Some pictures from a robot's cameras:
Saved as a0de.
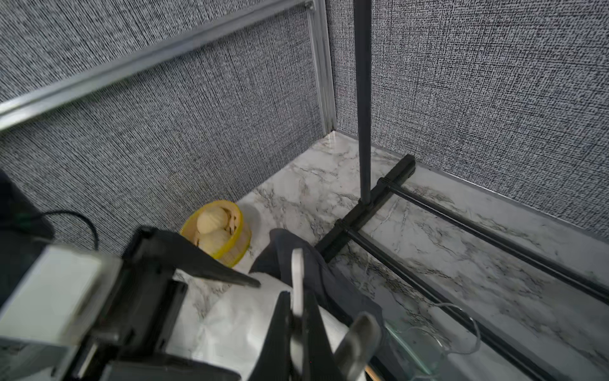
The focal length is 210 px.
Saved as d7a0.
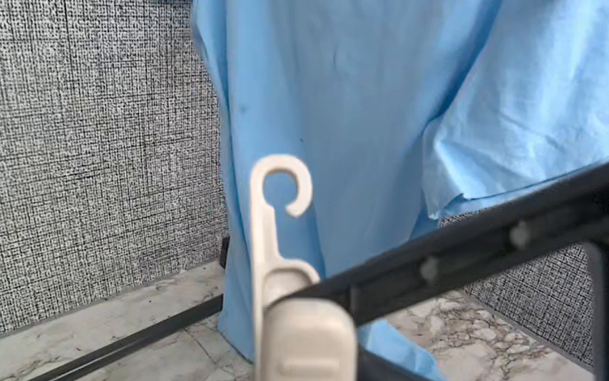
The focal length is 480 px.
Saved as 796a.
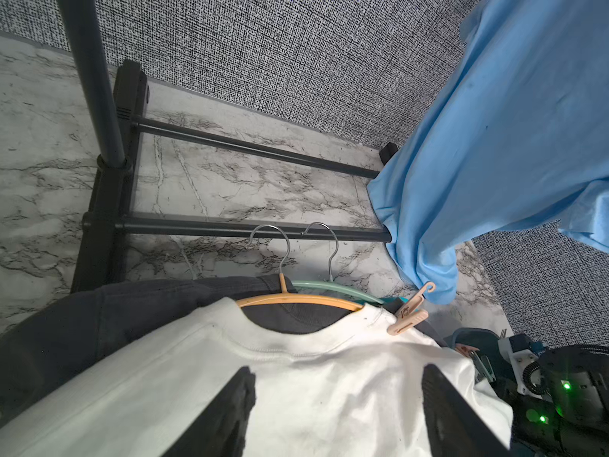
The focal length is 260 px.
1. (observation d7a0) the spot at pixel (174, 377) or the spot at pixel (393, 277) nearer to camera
the spot at pixel (393, 277)
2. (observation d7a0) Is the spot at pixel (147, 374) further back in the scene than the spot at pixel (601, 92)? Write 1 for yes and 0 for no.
1
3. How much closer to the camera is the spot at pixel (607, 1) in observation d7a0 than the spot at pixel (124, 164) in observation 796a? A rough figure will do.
92 mm
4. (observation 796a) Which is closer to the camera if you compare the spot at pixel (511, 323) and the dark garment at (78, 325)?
the dark garment at (78, 325)
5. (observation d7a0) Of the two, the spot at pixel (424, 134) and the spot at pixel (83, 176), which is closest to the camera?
the spot at pixel (424, 134)
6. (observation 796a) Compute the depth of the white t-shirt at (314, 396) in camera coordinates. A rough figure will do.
220 mm
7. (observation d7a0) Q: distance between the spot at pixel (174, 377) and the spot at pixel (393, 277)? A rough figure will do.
499 mm
